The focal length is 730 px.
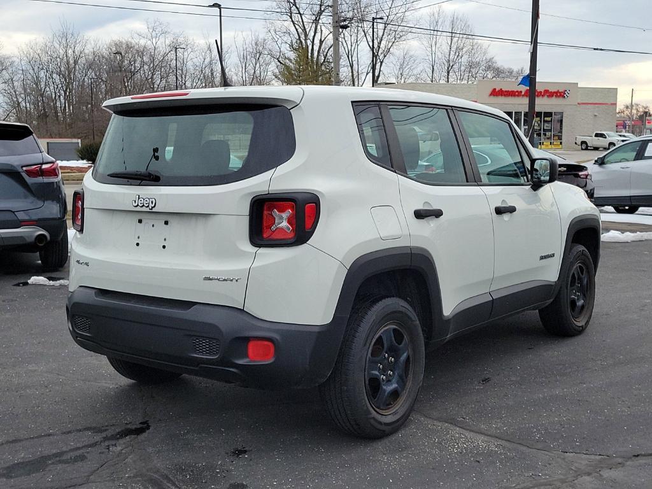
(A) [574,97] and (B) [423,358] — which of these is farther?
(A) [574,97]

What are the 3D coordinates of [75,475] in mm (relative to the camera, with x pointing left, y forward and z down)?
(1164, 3379, 1072)

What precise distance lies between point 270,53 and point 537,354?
5869 cm

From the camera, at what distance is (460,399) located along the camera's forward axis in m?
4.43

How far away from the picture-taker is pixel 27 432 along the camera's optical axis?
3.92m

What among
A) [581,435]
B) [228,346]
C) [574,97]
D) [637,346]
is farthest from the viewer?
[574,97]

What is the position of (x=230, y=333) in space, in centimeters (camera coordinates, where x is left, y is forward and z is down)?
(43, 328, 40)

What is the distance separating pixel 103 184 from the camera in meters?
3.85

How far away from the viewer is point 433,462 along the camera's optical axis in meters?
3.52

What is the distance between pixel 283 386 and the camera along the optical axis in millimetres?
3402

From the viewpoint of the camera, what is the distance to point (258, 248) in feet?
10.9

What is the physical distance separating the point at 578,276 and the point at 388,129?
2638 mm

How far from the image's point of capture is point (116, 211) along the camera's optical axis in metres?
3.75

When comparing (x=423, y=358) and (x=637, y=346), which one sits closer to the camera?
(x=423, y=358)

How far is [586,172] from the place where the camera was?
46.9 feet

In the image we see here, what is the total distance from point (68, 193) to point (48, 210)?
12.4 meters

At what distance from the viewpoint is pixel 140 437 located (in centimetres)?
383

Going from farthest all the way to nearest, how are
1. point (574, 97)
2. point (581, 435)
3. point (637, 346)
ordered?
point (574, 97) → point (637, 346) → point (581, 435)

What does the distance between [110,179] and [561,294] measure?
3.47 m

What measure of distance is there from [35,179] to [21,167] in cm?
20

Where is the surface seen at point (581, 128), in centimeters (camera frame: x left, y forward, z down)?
(-2150, 6119, -972)

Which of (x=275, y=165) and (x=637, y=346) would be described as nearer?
(x=275, y=165)

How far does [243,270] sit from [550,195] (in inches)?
114
